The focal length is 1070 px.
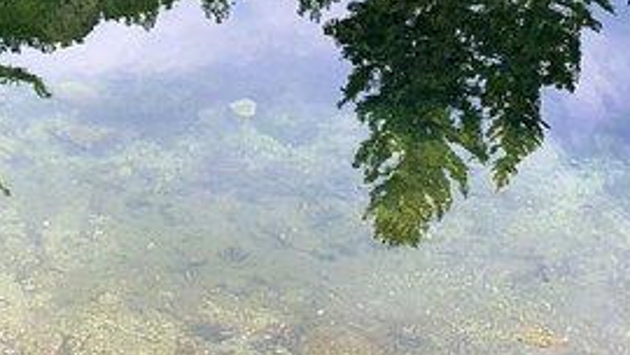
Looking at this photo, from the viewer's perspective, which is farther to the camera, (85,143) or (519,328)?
(85,143)

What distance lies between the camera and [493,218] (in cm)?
589

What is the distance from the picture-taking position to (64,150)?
20.3ft

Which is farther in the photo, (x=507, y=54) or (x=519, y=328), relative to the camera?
(x=507, y=54)

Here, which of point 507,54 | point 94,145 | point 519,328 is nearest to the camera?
point 519,328

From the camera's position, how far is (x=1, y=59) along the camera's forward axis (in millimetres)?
6956

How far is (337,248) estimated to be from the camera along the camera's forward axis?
5.57 metres

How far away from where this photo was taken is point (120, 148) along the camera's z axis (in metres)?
6.26

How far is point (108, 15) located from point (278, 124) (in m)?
1.87

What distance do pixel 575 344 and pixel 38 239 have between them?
8.62 ft

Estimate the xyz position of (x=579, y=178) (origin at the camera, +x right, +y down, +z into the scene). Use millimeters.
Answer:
(1471, 4, 6293)

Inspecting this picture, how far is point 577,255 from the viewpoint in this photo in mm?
5656

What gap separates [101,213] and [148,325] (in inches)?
38.4

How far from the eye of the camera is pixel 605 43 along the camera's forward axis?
7.78 meters

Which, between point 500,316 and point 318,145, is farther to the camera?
point 318,145

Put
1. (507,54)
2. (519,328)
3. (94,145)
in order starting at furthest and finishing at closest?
(507,54) → (94,145) → (519,328)

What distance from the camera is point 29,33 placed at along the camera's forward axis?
727cm

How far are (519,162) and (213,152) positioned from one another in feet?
5.77

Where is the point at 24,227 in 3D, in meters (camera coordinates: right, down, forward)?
(-1.51, 0.26, 5.46)

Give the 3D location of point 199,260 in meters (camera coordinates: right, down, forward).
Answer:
(-0.58, 0.42, 5.40)

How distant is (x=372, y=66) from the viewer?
288 inches

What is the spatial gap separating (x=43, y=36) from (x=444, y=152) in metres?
2.87

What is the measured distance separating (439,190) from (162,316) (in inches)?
71.7
